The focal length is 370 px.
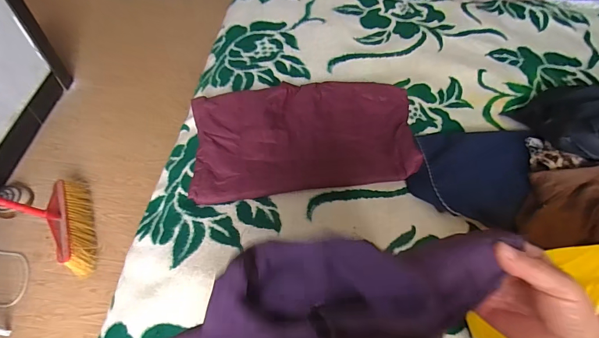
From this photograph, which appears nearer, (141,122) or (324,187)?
(324,187)

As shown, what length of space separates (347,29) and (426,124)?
0.427 metres

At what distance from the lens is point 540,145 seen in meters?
0.840

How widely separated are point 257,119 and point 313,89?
0.574 feet

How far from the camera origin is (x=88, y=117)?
1.612 metres

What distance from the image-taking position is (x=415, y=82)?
1069 mm

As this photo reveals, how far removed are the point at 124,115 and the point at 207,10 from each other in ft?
2.839

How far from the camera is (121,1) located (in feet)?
7.042

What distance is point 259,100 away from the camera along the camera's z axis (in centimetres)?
94.0

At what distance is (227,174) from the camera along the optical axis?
82.7 centimetres

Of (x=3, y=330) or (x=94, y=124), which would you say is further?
(x=94, y=124)

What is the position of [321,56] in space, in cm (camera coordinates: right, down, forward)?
(6.7, -33.6, 109.3)

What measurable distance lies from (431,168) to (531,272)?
581 mm

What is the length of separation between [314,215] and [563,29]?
112.2 centimetres

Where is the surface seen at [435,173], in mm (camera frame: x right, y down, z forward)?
(310, 11, 835)

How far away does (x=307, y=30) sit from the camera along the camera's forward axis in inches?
45.94

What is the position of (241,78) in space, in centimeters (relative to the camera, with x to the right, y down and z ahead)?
(-16.7, -25.7, 104.7)

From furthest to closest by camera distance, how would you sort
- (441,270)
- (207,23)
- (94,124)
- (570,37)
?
(207,23) > (94,124) > (570,37) > (441,270)

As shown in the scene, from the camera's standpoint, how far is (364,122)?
0.917 metres

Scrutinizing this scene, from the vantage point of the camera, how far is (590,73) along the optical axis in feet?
3.680

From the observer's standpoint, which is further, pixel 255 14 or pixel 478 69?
pixel 255 14

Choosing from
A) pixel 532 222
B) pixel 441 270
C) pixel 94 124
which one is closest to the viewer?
pixel 441 270

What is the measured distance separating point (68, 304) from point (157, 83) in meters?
1.056
